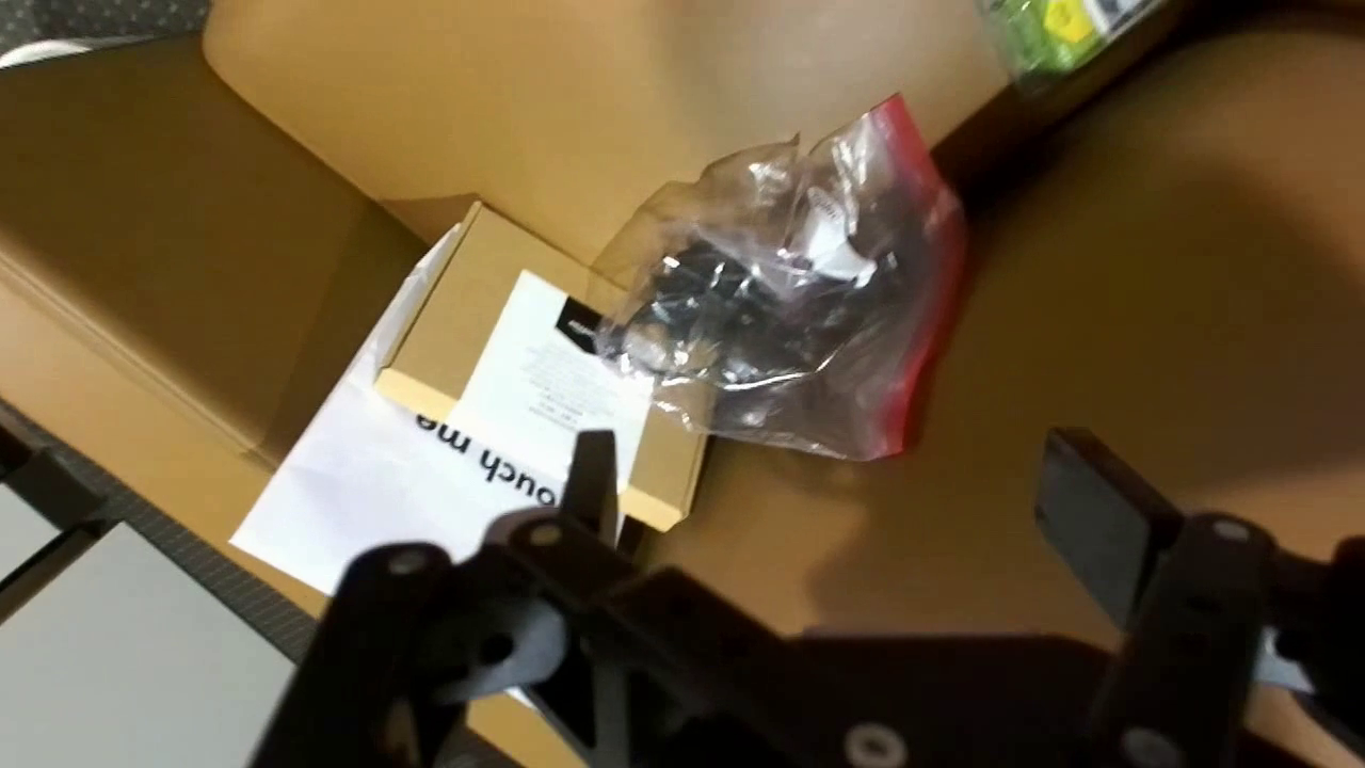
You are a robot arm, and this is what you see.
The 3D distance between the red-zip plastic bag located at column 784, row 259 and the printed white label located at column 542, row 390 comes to 7.5 inches.
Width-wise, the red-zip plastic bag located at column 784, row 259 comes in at 9.8 inches.
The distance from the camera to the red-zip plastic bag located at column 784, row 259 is 19.2 inches.
